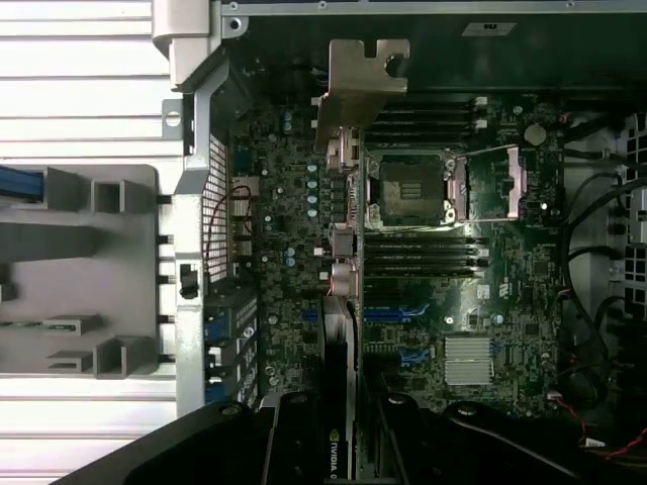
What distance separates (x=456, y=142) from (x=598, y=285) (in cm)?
20.0

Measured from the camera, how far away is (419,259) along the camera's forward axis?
371 mm

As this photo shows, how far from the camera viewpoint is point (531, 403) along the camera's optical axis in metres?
0.376

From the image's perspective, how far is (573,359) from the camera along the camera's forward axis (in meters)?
0.369

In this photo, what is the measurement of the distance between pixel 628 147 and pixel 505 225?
0.140m

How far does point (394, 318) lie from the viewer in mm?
371

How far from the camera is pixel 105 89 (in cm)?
39.1

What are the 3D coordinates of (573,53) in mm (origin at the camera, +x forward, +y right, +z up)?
(283, 181, 140)

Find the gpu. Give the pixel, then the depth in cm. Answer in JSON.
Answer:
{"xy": [341, 323], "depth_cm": 13.8}

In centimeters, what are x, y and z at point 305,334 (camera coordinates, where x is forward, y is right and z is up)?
(37.7, -1.6, -8.3)

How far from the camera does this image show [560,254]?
14.60 inches

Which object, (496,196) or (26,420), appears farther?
(26,420)

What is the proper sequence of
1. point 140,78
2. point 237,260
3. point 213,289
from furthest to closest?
point 140,78 > point 237,260 > point 213,289

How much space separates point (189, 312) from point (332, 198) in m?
0.185

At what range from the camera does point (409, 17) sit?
0.226m

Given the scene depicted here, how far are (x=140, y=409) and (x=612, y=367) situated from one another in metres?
0.440

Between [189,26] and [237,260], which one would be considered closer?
[189,26]

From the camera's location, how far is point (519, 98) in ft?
1.206
